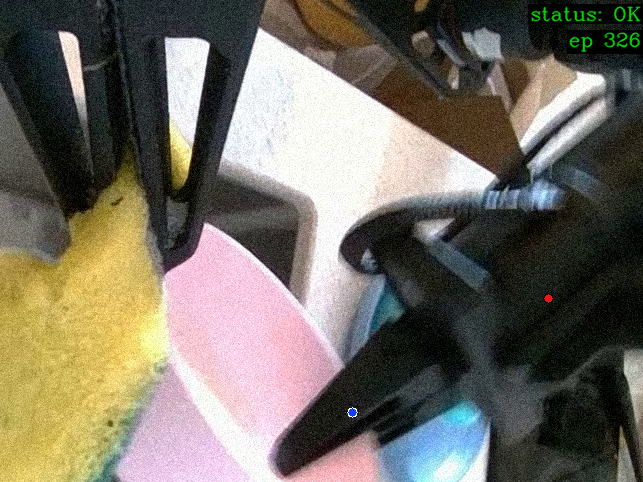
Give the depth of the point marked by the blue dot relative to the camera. ~26.1cm
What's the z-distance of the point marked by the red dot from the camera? ~25.8cm
